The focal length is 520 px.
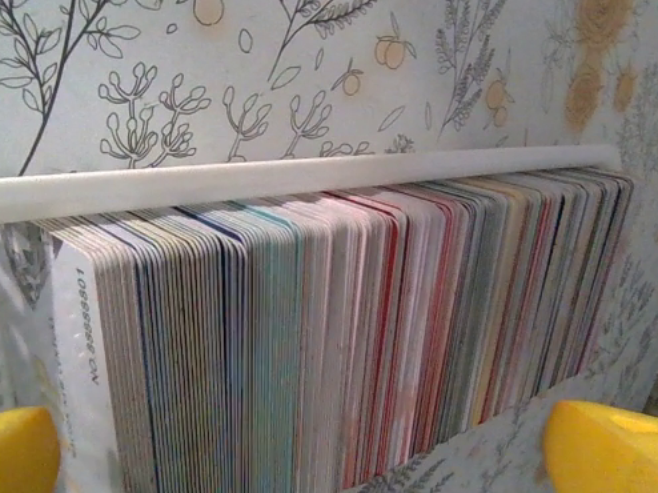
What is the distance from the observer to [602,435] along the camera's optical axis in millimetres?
82

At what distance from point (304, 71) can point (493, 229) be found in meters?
0.07

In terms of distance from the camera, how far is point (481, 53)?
0.20 m

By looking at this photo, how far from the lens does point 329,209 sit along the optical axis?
0.395ft

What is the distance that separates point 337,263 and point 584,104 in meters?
0.20

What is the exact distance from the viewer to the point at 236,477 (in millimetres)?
119

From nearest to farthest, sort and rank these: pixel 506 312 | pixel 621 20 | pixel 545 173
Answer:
pixel 506 312 → pixel 545 173 → pixel 621 20

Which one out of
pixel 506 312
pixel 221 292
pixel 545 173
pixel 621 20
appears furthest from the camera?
pixel 621 20

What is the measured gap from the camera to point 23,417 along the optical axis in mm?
82

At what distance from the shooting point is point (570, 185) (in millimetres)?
172

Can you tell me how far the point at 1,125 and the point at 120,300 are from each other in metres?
0.06

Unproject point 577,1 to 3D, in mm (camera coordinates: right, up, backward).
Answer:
(107, 106, -226)

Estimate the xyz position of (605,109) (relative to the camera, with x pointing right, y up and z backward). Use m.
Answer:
(0.141, 0.070, -0.272)

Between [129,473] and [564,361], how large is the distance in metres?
0.17

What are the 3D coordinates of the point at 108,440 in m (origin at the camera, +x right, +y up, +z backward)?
(-0.043, -0.038, -0.099)

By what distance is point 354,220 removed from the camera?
11.7 cm

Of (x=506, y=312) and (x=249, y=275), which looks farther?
(x=506, y=312)

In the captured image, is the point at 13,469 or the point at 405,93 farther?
the point at 405,93

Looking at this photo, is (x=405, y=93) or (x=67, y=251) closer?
(x=67, y=251)

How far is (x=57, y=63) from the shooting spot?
0.384 ft

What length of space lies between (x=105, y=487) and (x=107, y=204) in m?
0.06

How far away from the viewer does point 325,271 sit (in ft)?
0.37

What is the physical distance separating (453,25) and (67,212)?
15.1 centimetres
